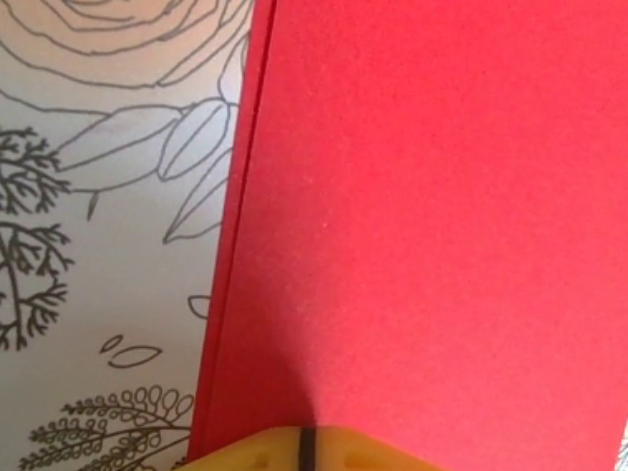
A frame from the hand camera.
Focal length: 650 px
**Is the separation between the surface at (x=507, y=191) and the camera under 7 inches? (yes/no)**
yes

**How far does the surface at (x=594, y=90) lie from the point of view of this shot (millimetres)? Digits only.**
103

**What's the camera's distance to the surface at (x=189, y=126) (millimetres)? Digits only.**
71

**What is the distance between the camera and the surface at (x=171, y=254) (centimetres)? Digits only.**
7.5

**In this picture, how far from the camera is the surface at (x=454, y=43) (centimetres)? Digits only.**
8.5

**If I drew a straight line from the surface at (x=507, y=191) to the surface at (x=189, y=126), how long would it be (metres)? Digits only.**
0.051

